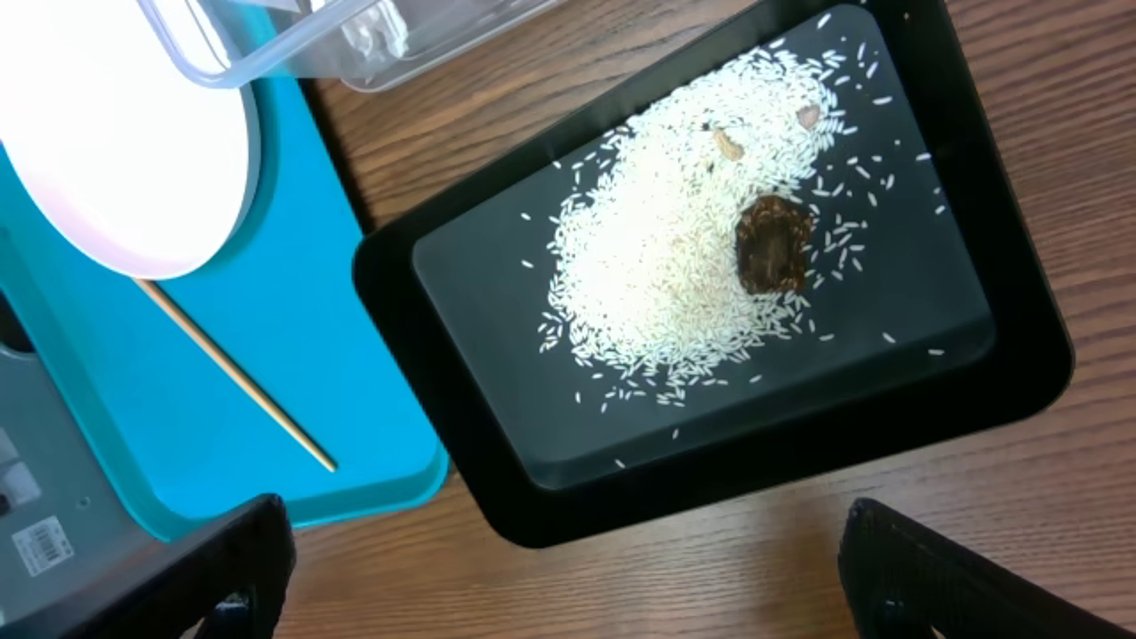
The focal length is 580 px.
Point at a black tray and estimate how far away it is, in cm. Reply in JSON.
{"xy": [854, 400], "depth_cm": 27.4}
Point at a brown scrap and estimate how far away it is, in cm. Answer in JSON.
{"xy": [774, 228], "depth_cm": 25.5}
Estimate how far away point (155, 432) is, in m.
0.42
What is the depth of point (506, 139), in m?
0.29
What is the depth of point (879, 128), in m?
0.24
